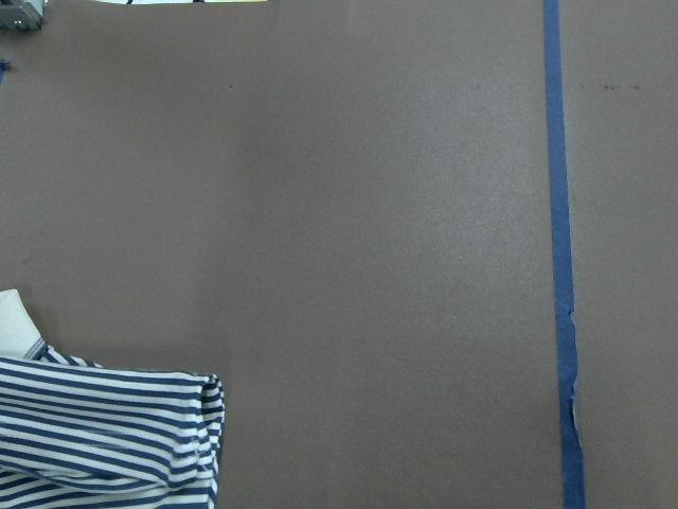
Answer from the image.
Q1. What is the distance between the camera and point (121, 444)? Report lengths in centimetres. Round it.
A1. Relative to the camera, point (121, 444) sits at a depth of 25 centimetres.

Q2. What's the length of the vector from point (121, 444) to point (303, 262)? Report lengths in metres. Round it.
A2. A string stretched from point (121, 444) to point (303, 262) would measure 0.14 metres.

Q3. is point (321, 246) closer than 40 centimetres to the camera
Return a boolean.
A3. true

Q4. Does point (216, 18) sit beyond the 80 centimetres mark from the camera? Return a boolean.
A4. false

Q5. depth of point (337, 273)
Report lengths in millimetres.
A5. Point (337, 273) sits 286 millimetres from the camera.

